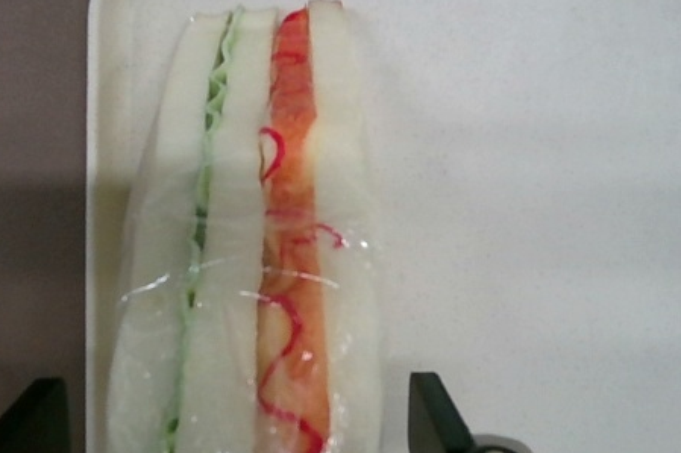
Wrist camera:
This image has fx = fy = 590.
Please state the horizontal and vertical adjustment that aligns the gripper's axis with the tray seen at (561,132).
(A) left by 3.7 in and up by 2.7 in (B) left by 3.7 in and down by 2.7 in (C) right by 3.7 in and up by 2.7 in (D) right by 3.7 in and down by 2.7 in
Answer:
(C) right by 3.7 in and up by 2.7 in
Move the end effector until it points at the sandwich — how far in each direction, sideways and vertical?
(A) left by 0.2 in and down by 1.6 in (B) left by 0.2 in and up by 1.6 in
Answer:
(B) left by 0.2 in and up by 1.6 in
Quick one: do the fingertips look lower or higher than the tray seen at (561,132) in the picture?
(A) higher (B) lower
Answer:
(B) lower
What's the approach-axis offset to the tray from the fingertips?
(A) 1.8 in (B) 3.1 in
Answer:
(A) 1.8 in
